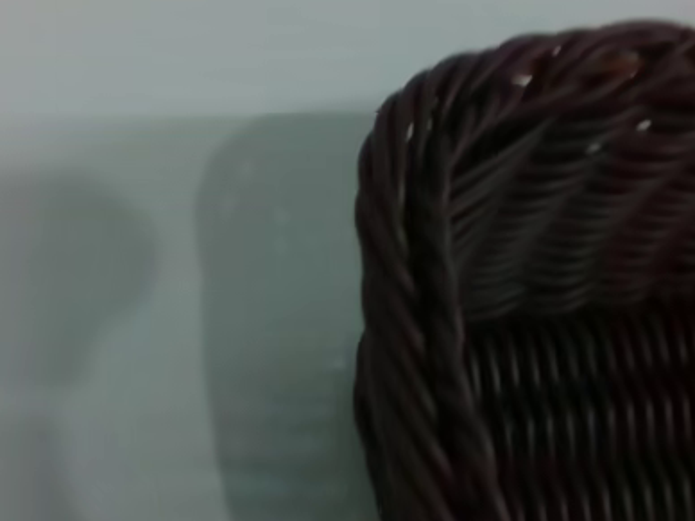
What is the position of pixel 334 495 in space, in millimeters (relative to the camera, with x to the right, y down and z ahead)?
(-4, 65, 299)

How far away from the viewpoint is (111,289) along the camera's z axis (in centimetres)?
29.5

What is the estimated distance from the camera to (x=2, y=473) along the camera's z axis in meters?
0.27

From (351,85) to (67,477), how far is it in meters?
0.15

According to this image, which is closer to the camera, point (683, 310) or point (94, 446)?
point (94, 446)

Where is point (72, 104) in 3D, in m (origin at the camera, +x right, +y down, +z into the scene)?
(-0.079, -0.045, 0.311)

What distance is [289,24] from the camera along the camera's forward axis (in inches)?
13.67

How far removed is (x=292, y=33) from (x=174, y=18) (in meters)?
0.04

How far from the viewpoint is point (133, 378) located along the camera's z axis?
11.35 inches

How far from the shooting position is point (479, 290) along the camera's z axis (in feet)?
1.03

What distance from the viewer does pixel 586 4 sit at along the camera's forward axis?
39.4 centimetres

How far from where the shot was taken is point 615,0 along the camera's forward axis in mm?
400

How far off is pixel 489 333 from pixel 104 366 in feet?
0.37

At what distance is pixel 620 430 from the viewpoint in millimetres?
328

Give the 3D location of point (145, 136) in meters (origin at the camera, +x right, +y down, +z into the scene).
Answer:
(-0.058, -0.036, 0.315)

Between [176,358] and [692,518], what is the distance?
15.8 centimetres

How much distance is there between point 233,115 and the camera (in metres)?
0.33

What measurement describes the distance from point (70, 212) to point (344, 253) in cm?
8.2
